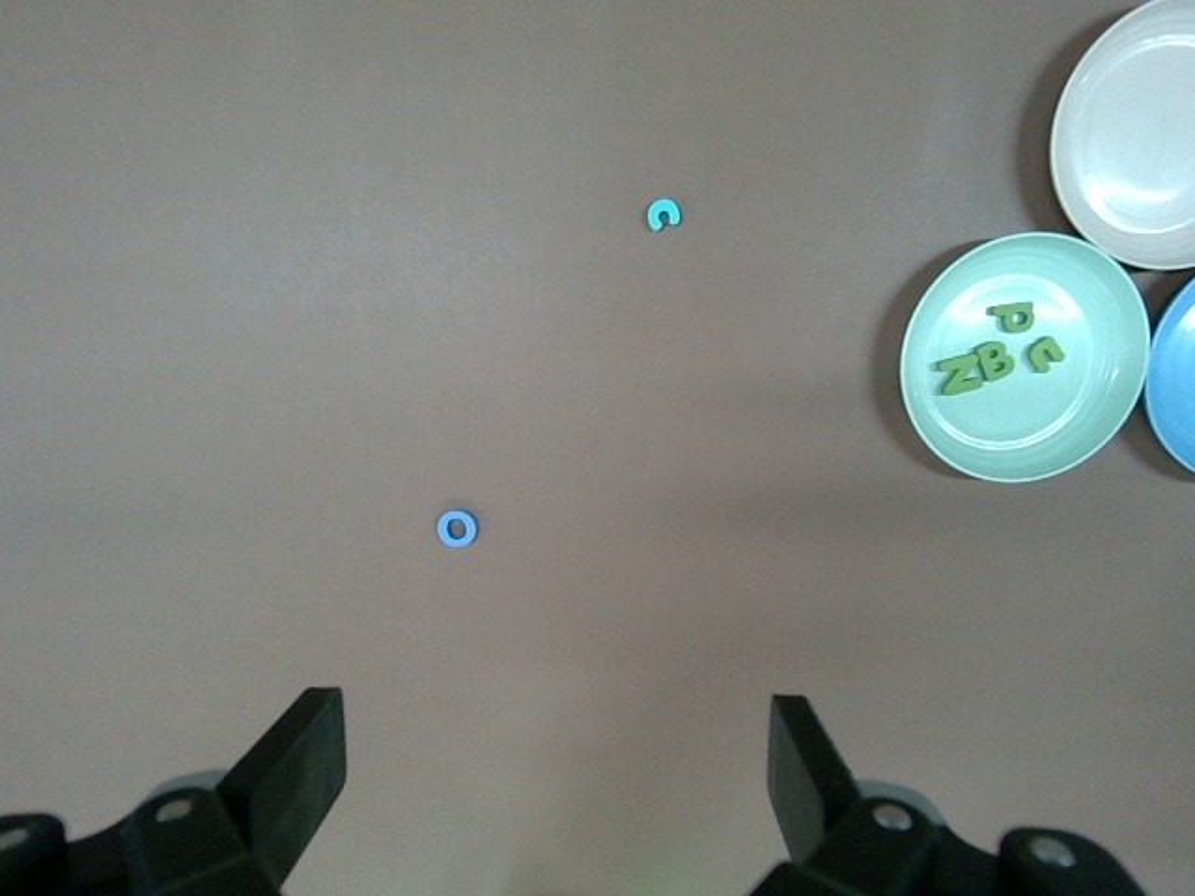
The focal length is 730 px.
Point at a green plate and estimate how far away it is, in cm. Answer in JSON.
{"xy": [1027, 340], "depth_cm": 58.8}
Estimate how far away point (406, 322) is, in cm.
59.3
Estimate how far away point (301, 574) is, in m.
0.633
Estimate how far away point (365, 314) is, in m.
0.592
